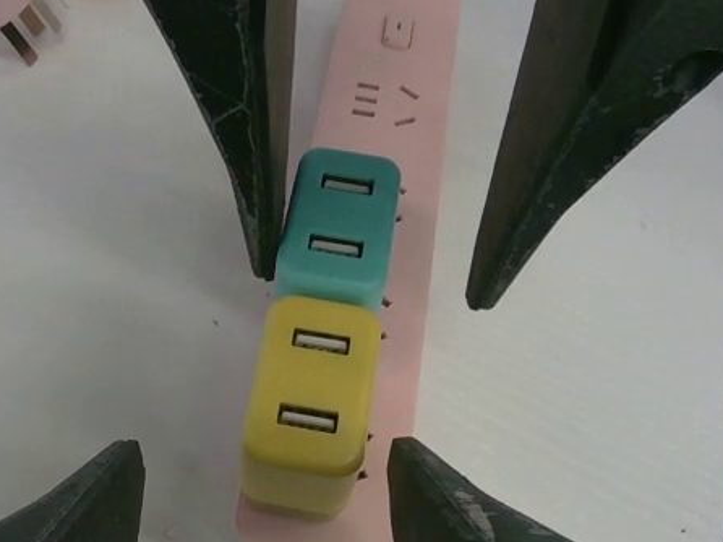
Q1. Were the teal plug at (x=336, y=224) swapped with the pink three-pin plug at (x=4, y=10), would the teal plug at (x=336, y=224) move toward the right side of the frame?
A: no
B: yes
A1. A

Q2. Would moving the gripper rightward in the image take it from the teal plug at (x=336, y=224) toward the pink three-pin plug at (x=4, y=10)?
A: yes
B: no
A2. B

Q3. If they were matching objects, which would take up fewer pixels in this wrist-camera shot, the teal plug at (x=336, y=224) or the pink three-pin plug at (x=4, y=10)?
A: the teal plug
B: the pink three-pin plug
A3. B

Q4. Moving straight at a fixed speed, which of the yellow plug at (x=310, y=401) or the pink three-pin plug at (x=4, y=10) would take the camera fewer seconds to touch?
A: the pink three-pin plug
B: the yellow plug
A4. B

Q5. If you cropped rows off the top of the photo one at a time, which of the pink three-pin plug at (x=4, y=10) or the yellow plug at (x=310, y=401) would disappear first?
A: the pink three-pin plug
B: the yellow plug
A5. A

